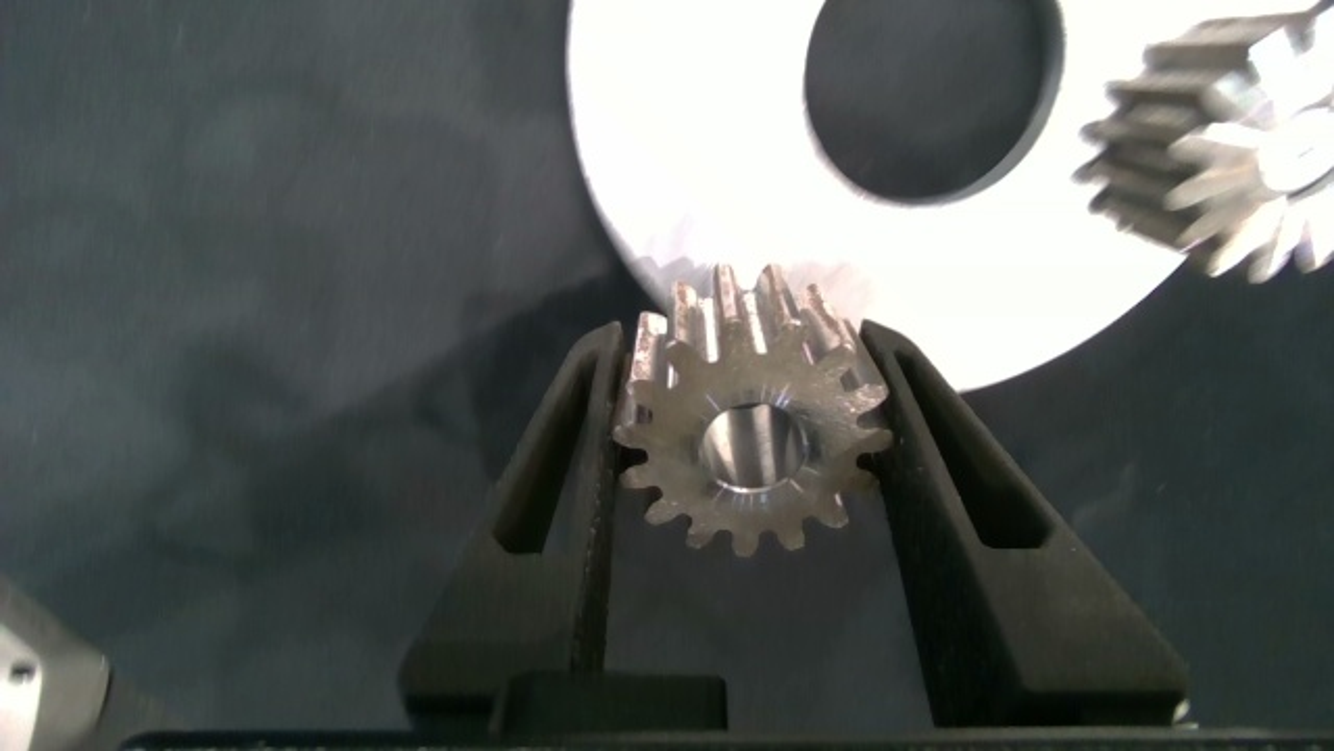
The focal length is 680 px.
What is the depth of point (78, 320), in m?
0.156
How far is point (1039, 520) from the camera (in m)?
0.078
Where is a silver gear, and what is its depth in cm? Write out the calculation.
Position in the image: (757, 389)
Edges: (627, 383), (888, 439)
Apparent size = sqrt((888 - 627)**2 + (439 - 383)**2) = 267 px
Physical size ~ 3.9 cm
Distance from the camera = focal length * physical size / apparent size = 680 * 3.9 / 267 = 9.9 cm
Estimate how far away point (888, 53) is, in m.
0.130
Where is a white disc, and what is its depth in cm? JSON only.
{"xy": [993, 272], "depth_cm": 14.4}
